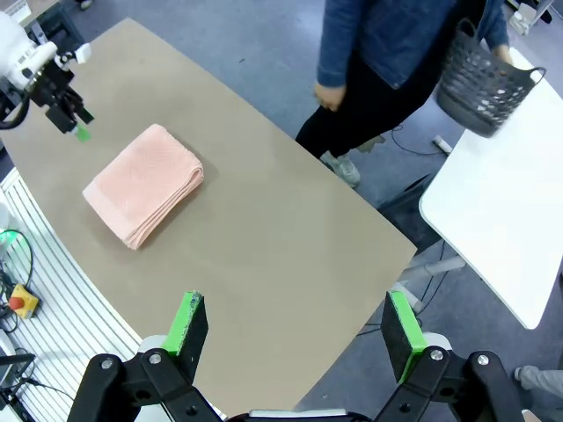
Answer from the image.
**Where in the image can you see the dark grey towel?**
Not in frame

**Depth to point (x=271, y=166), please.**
77.1cm

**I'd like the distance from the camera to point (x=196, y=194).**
73.1cm

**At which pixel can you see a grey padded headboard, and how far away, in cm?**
No grey padded headboard in this image

